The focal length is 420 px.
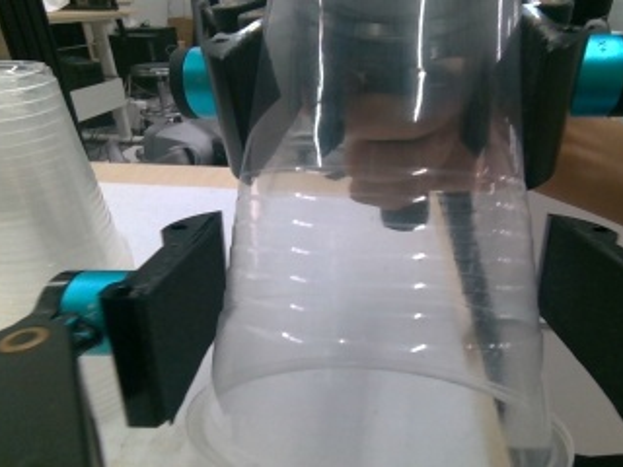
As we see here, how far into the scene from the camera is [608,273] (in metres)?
0.076

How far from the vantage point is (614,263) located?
7.4 cm

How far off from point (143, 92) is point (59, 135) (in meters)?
3.381

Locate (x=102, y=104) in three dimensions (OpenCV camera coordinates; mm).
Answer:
(-1230, -766, 2591)

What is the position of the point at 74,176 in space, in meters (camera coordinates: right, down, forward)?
(-0.110, -0.027, 0.206)

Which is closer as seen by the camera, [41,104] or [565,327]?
[565,327]

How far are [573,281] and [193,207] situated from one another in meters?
0.450

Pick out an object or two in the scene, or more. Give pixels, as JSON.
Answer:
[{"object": "clear plastic cup", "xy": [380, 292]}]

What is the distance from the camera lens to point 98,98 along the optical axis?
8.423 ft

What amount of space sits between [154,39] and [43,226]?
3.596 metres

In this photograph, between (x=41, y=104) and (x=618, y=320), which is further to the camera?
(x=41, y=104)

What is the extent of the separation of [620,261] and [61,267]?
22.1 cm

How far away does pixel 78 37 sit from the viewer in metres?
2.880

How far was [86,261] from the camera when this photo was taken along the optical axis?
0.215m

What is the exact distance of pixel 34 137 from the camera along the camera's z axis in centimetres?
18.9

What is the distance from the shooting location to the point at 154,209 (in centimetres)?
49.3

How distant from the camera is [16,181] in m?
0.190
